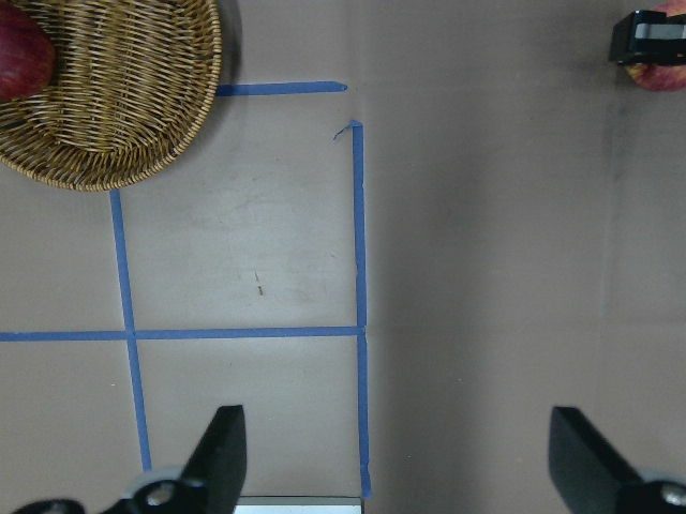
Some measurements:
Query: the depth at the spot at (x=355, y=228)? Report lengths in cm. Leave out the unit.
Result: 48.3
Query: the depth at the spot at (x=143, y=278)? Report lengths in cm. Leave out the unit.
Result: 49.9
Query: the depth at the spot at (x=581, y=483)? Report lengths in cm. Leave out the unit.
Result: 11.5
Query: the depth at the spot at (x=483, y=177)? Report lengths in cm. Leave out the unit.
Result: 46.9
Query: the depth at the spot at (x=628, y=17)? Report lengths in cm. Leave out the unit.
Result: 38.4
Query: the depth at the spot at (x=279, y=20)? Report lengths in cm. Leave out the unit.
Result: 44.4
